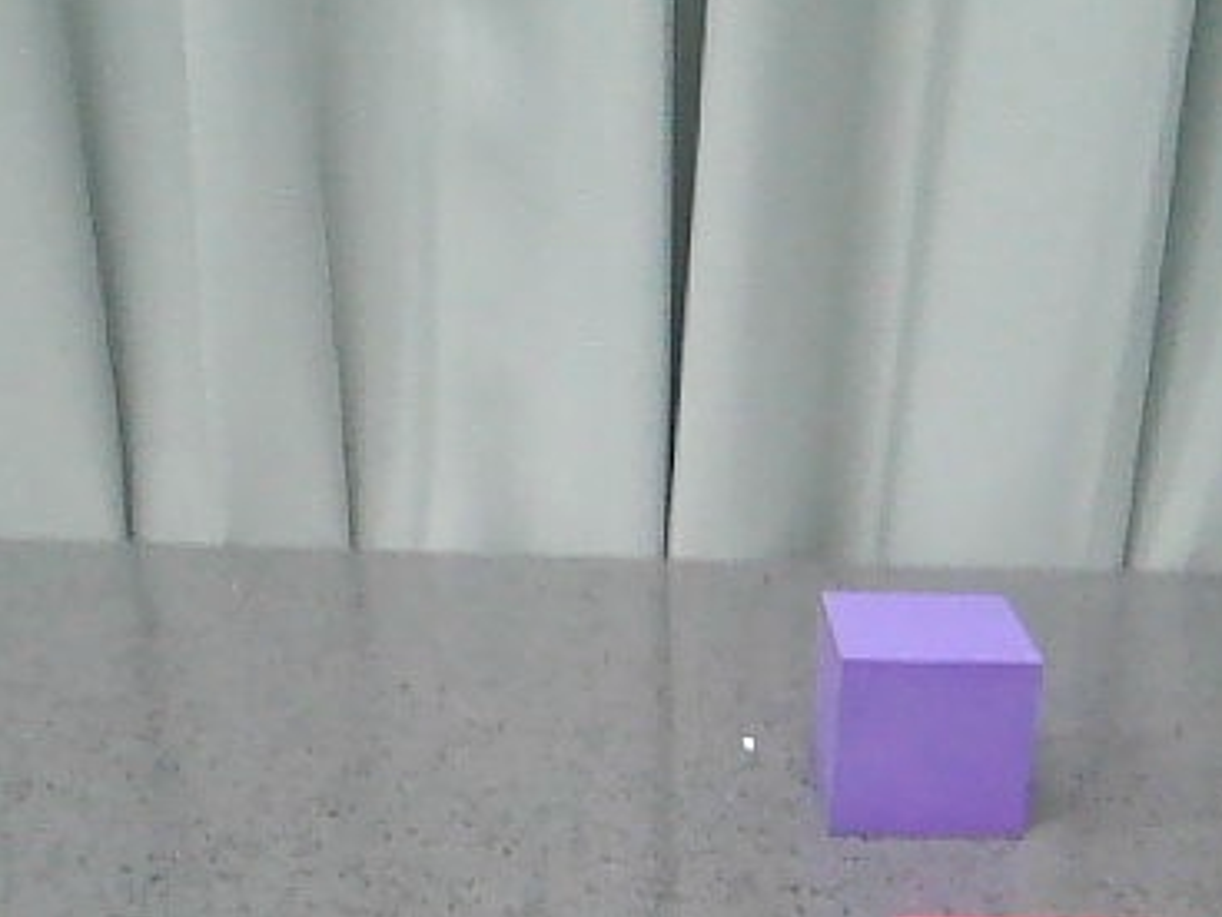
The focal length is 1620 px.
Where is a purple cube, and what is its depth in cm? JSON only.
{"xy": [924, 672], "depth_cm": 48.0}
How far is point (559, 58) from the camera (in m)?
0.67
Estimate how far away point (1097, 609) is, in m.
0.70
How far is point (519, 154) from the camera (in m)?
0.68
